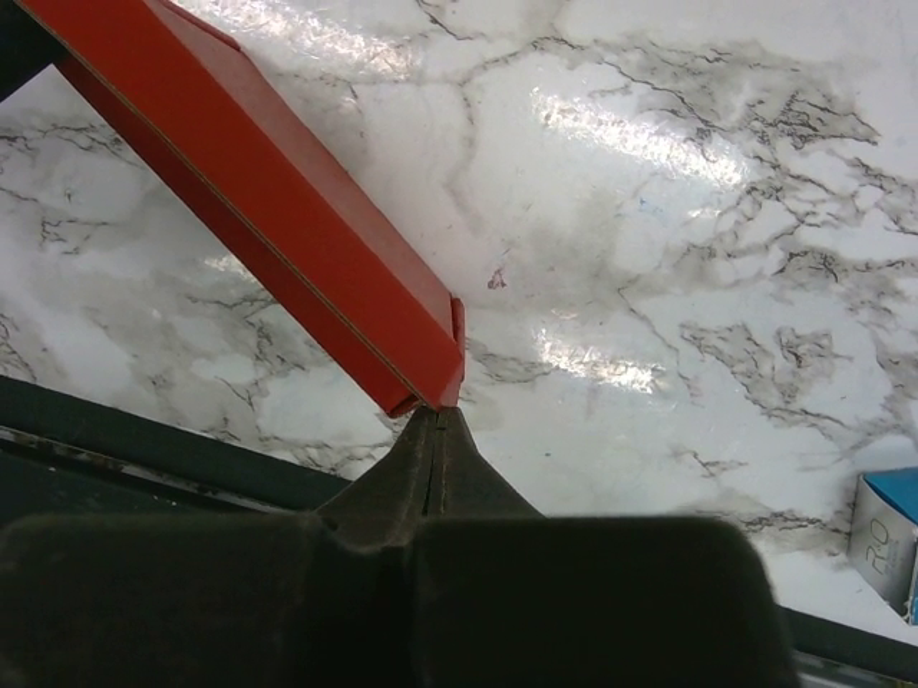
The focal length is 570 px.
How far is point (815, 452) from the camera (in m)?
0.252
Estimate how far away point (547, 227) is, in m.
0.222
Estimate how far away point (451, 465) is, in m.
0.102
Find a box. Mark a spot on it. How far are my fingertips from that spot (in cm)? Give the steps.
Where the fingertips would meet: pixel (439, 421), depth ≈ 14.9 cm
Box: pixel (884, 526), depth ≈ 24.2 cm
Forward = object depth - fingertip depth = 24.2 - 14.9 = 9.3 cm
Right of the fingertips ≈ 18.9 cm
Down from the fingertips ≈ 5.9 cm
Total distance = √(forward² + right² + down²) = √(9.3² + 18.9² + 5.9²) = 21.9 cm
